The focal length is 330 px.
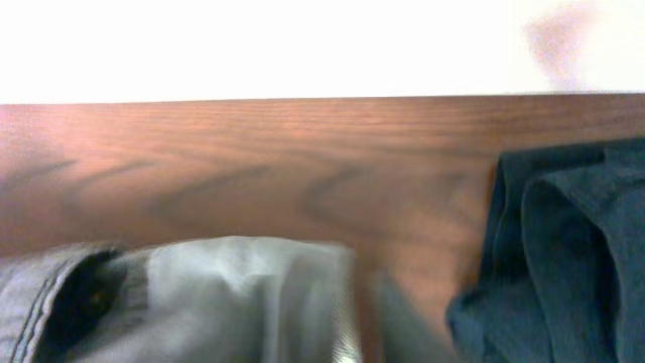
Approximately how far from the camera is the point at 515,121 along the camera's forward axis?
23.6 centimetres

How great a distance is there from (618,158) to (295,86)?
214 mm

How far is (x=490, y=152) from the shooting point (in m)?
0.234

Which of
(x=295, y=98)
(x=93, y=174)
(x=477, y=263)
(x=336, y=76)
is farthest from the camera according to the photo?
(x=93, y=174)

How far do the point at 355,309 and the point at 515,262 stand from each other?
0.343 ft

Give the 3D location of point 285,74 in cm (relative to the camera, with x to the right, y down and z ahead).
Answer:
(-2.6, -8.3, 25.8)

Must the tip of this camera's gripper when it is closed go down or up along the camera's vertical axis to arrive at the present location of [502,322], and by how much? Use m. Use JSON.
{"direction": "down", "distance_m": 0.032}

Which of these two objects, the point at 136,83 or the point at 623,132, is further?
the point at 136,83

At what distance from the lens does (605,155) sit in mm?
186

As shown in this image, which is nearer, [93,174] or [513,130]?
[513,130]

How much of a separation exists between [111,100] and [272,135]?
18.4 cm

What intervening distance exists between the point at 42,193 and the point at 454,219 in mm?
380

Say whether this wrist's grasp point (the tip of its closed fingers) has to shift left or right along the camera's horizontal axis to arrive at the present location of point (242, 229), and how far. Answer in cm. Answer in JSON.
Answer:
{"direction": "left", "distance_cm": 6.1}

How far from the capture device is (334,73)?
0.814ft

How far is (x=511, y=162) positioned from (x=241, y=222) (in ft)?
0.653

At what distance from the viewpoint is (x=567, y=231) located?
16.1cm

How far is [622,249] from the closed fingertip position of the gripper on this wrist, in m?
0.143

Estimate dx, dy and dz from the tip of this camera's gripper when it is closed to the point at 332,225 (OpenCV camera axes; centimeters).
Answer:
(1.0, -0.1, 15.1)

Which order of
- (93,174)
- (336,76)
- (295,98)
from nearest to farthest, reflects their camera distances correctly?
1. (336,76)
2. (295,98)
3. (93,174)

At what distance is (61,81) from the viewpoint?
0.315m

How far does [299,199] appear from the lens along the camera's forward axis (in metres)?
0.257

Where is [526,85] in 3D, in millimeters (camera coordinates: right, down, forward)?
(148, -68, 232)

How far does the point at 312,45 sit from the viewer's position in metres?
0.231

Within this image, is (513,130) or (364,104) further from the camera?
(364,104)

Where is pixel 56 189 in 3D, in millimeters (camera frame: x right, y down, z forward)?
(-258, 9, 318)

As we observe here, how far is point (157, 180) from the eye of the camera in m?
0.293

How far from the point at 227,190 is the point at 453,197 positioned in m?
0.177
